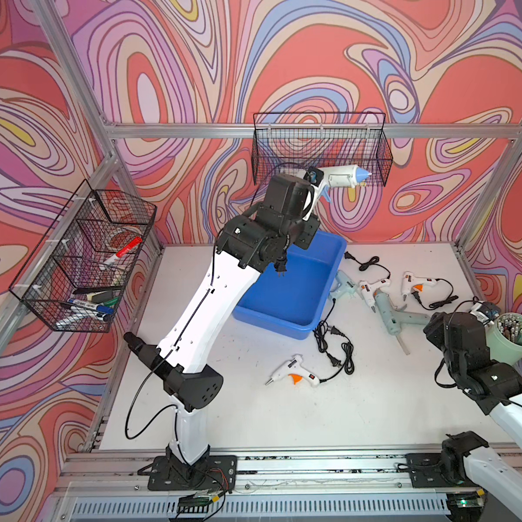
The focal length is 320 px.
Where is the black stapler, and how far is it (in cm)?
(132, 342), 92.6 cm
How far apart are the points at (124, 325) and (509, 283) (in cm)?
123.5
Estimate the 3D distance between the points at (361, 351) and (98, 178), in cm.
89.1
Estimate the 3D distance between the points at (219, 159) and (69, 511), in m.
0.97
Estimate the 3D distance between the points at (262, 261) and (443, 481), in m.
0.68
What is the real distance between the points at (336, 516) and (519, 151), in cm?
110.0
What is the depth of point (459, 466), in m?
0.66
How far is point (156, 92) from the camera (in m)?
0.85
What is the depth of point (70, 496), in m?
0.72
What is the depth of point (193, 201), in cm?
111.6
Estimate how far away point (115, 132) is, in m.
0.90
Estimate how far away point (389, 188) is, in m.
1.10
